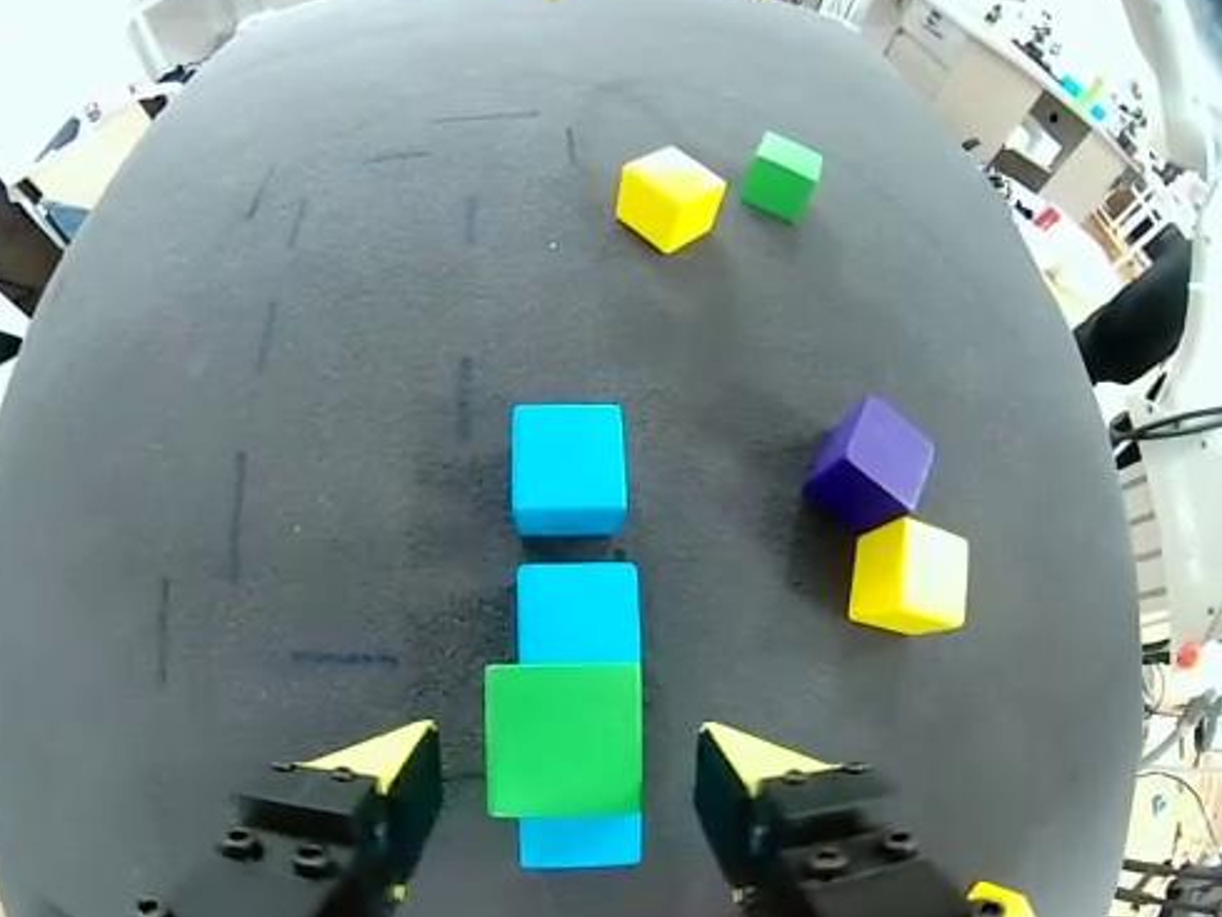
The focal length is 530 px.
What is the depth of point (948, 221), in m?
0.223
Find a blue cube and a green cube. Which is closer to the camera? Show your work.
Blue cube: pixel (568, 490), depth ≈ 13.6 cm
Green cube: pixel (561, 720), depth ≈ 9.6 cm
Comparison: 9.6 < 13.6
Closer to the camera: green cube
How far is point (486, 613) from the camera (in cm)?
15.7
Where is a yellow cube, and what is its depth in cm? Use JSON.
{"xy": [673, 196], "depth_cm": 16.5}
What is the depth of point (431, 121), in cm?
21.4
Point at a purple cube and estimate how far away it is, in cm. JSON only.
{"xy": [873, 470], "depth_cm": 14.2}
